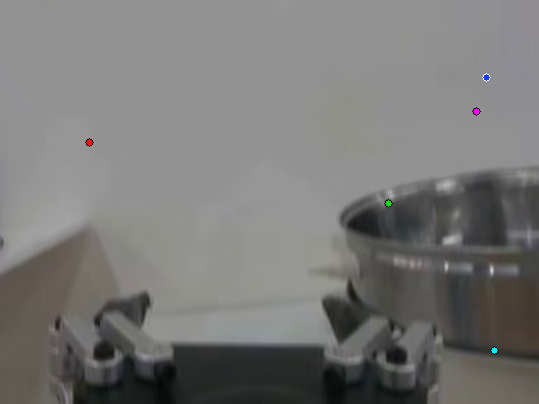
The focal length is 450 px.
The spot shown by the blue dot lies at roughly 71.2 centimetres from the camera.
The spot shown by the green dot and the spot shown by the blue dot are 33.5 centimetres apart.
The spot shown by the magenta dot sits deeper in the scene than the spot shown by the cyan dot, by 41.4 centimetres.
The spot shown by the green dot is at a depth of 52.2 centimetres.
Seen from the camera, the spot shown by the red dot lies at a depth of 81.3 centimetres.
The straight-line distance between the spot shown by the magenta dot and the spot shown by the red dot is 66.8 centimetres.
